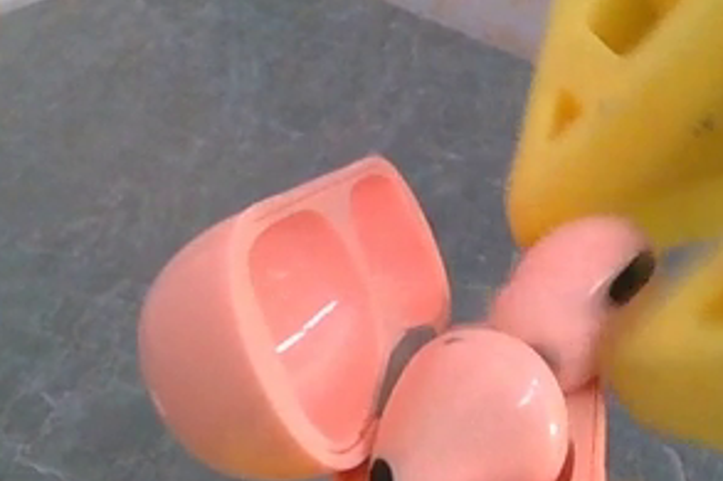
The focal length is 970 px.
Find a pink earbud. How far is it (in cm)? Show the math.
Position in the image: (470, 440)
Edges: (382, 421), (565, 447)
Span in pixels = √((565 − 382)² + (447 − 421)²) = 185 px
Actual span ≈ 1.4 cm
Depth = focal length × actual span / span in pixels = 970 × 1.4 / 185 = 7.3 cm
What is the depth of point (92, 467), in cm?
39.8
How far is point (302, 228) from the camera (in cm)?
8.6
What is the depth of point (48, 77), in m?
0.632
